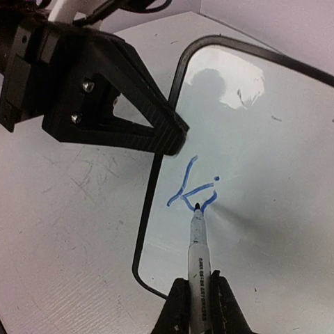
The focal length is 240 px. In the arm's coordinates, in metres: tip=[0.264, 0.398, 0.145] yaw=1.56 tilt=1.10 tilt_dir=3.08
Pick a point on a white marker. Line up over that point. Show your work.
White marker: at (197, 247)
Spot straight below the gripper: (203, 288)
Error right in the image ≈ -0.003 m
Error up in the image ≈ 0.018 m
Image right, in the arm's axes = (cos(yaw), sin(yaw)) = (cos(1.56), sin(1.56)) = (0.011, 1.000)
Image up, in the arm's axes = (-sin(yaw), cos(yaw)) = (-1.000, 0.011)
Move = error right · image right + error up · image up = -0.003 · (0.011, 1.000) + 0.018 · (-1.000, 0.011) = (-0.018, -0.003) m
Goal = tip + move = (0.264, 0.398) + (-0.018, -0.003) = (0.246, 0.395) m
Distance to move = √((-0.018)² + (-0.003)²) = 0.018 m
Already lined up (within 0.02 m)? 0.018 < 0.02, so yes
